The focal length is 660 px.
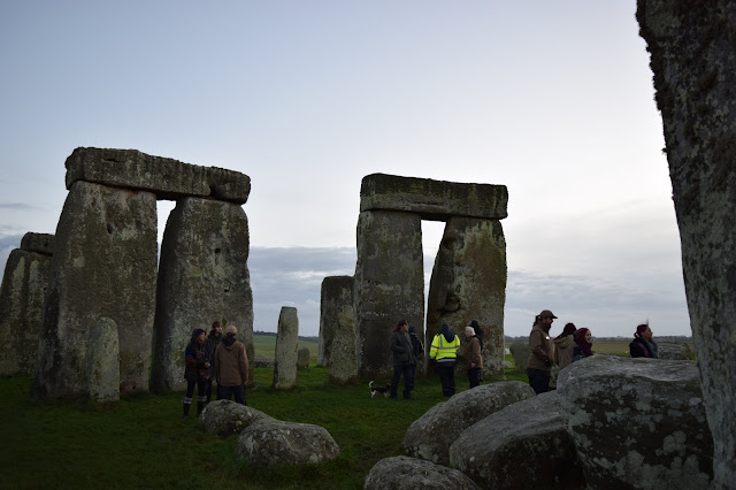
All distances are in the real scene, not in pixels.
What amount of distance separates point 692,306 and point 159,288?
12693 millimetres

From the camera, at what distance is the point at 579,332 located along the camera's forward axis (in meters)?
10.3

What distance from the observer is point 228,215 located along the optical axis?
48.2ft

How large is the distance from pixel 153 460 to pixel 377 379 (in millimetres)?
8301

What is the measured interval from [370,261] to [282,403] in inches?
204

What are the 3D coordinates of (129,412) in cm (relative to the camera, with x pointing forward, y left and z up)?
(1089, 396, -278)

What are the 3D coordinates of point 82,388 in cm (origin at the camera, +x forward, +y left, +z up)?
(1154, 502, -252)

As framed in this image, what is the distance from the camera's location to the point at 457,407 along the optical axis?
24.7 feet

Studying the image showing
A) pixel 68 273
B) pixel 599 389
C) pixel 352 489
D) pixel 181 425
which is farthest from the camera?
pixel 68 273

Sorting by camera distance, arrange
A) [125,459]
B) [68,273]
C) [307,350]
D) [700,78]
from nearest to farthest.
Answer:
[700,78] < [125,459] < [68,273] < [307,350]

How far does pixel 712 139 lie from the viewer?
283 centimetres

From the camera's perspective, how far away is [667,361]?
5840mm

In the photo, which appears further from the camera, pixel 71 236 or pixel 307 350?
pixel 307 350

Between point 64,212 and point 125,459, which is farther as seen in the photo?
point 64,212

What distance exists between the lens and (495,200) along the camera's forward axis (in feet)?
56.2

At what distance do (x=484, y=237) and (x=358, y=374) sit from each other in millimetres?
4844

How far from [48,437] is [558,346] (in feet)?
25.1

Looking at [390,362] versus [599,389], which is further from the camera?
[390,362]

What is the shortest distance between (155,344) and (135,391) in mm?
1222

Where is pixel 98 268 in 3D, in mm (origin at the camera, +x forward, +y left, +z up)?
(12789, 5252, -459)

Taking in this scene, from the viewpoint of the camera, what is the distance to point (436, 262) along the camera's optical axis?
673 inches

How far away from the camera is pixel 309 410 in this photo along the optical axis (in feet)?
36.0

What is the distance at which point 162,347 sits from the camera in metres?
13.7
